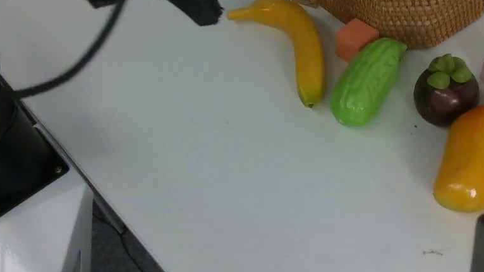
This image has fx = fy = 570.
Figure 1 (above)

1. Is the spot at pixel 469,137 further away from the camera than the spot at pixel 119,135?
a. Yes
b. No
b
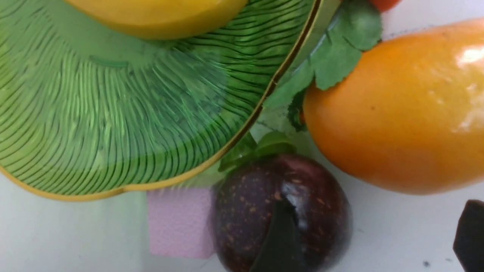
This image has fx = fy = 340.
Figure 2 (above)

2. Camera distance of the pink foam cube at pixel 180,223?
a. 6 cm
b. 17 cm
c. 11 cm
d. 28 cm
b
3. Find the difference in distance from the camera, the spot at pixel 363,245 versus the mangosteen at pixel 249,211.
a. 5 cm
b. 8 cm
a
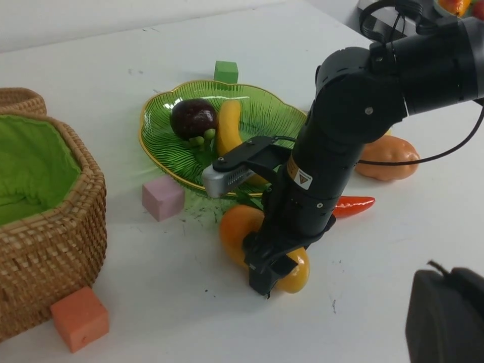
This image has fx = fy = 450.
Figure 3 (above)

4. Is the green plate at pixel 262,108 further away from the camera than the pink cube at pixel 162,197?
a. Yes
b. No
a
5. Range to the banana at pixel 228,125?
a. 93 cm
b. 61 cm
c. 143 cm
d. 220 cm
b
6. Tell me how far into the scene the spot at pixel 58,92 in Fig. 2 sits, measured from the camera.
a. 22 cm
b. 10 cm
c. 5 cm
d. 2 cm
a
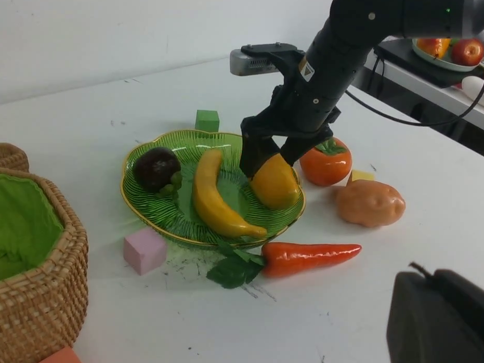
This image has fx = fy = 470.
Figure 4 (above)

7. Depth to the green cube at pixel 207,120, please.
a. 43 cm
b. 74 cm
b
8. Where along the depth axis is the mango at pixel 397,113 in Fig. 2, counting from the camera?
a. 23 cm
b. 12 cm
b
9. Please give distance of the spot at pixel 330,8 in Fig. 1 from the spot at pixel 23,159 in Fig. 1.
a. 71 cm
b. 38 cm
b
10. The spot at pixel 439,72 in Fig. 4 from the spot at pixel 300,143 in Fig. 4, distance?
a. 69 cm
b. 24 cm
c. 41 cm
a
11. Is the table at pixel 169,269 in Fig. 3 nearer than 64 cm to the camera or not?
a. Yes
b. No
a
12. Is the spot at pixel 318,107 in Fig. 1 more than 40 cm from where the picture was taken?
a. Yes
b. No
a
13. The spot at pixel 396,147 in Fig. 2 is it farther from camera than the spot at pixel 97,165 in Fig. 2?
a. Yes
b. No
b
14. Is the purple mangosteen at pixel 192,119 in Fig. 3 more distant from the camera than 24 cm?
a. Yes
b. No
a
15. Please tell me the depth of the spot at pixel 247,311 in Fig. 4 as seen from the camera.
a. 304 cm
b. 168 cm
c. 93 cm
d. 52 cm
d
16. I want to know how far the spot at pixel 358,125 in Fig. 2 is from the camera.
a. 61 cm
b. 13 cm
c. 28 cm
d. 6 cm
b
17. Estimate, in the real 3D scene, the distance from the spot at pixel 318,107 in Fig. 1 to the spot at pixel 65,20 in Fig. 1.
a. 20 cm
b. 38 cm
b
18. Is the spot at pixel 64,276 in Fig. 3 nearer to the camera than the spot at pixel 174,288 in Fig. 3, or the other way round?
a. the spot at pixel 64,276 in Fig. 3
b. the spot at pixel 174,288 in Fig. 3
a
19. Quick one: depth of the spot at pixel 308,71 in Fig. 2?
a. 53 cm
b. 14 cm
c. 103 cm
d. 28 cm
b
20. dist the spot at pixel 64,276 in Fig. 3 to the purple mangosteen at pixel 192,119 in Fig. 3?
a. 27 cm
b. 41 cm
a
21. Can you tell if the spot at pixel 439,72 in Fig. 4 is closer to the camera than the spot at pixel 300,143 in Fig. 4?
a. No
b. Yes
a
